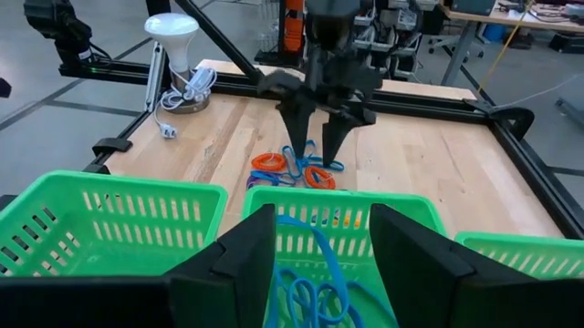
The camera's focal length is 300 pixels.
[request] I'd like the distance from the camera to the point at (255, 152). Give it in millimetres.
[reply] About 527 millimetres
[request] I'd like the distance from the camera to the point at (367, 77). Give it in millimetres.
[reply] About 366 millimetres
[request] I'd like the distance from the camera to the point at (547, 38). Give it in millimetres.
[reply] About 3954 millimetres
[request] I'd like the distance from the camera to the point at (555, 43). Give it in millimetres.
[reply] About 3705 millimetres
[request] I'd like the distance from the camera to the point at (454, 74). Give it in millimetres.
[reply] About 2519 millimetres
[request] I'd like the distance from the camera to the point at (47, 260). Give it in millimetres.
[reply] About 172 millimetres
